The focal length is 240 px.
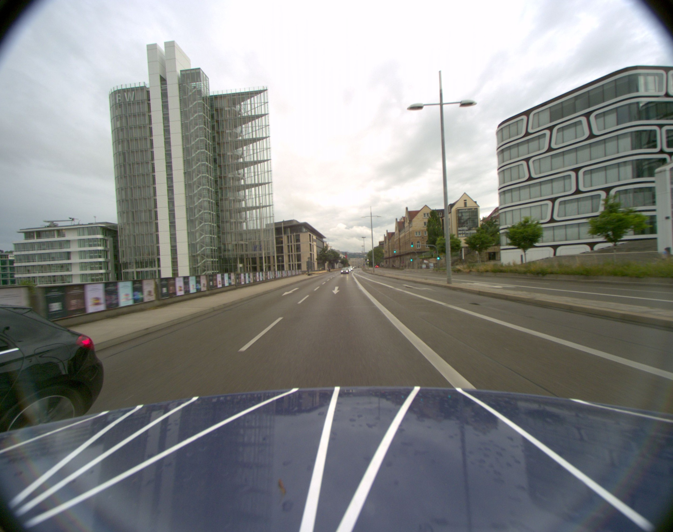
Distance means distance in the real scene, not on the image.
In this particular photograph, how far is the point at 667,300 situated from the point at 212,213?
82993 millimetres

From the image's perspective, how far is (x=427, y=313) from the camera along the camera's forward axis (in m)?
8.21

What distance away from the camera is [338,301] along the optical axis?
11.7 meters

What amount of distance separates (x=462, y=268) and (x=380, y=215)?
71.9 ft

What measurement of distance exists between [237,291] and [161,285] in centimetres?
694

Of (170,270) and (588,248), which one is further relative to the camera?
(170,270)

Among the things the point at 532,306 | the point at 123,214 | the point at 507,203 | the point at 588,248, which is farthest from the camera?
the point at 123,214

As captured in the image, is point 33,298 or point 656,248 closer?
point 33,298

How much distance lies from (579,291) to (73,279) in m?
117

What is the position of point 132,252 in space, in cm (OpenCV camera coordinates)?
(-6461, -518, 7431)

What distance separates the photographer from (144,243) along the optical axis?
242 ft

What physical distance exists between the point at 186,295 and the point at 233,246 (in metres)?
71.7

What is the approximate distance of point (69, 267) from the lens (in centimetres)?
7612

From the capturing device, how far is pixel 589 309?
7234 mm

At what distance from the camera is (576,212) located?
33.5 metres

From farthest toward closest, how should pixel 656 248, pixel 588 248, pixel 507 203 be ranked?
1. pixel 507 203
2. pixel 588 248
3. pixel 656 248

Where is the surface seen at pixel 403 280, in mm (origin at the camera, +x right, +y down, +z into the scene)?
(6732, 1235, 24153)

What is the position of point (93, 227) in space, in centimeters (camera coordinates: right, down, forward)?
(-7719, -1293, 7462)

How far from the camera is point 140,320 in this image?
7.81m

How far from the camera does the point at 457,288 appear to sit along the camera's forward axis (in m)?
14.1

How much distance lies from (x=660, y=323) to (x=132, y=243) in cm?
9883

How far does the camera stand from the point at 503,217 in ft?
135
